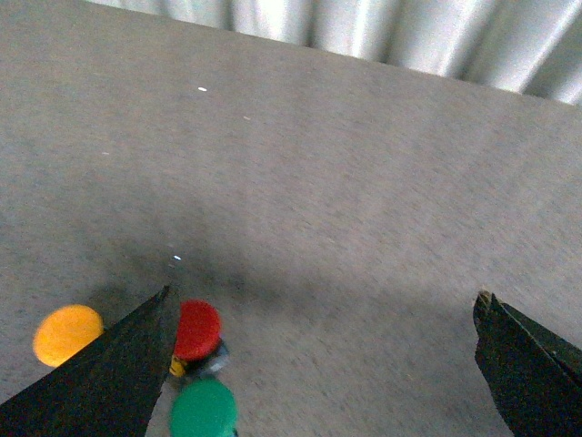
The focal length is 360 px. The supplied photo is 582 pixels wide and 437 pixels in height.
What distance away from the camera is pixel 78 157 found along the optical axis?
37.8 centimetres

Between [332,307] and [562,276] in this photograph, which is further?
[562,276]

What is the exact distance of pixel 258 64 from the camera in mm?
523

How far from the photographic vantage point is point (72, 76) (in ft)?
1.52

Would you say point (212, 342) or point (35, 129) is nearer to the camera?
point (212, 342)

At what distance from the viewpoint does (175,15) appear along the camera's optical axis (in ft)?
1.97

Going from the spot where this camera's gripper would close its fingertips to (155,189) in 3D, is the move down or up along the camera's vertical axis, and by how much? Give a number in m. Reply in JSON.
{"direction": "up", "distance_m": 0.055}

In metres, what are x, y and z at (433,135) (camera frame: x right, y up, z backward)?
(0.180, 0.112, -0.455)

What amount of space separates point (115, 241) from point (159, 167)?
9.7 centimetres

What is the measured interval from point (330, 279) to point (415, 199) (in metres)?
0.14

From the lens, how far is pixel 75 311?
23.0 cm

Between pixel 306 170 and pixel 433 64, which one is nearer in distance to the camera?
pixel 306 170

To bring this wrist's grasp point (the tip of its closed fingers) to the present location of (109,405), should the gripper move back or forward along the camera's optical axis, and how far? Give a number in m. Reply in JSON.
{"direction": "back", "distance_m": 0.033}

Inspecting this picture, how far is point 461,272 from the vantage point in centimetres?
33.3

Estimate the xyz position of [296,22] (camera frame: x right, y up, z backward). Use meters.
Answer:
(0.010, 0.313, -0.562)

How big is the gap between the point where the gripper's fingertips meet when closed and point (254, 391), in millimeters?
182

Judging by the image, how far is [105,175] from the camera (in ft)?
1.20

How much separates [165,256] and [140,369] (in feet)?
0.81

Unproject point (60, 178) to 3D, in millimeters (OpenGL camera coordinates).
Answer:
(-229, 45, -358)

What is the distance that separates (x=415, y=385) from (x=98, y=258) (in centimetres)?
27.5

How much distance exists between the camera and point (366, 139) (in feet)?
1.44

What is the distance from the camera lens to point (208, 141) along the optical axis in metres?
0.41

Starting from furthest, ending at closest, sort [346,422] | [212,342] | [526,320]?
[346,422]
[212,342]
[526,320]

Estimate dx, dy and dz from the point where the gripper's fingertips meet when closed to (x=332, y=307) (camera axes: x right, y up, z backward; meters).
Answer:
(0.025, -0.047, -0.197)

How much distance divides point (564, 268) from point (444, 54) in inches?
13.83

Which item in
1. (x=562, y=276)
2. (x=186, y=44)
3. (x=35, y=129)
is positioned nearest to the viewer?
(x=562, y=276)

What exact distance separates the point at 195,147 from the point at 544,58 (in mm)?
490
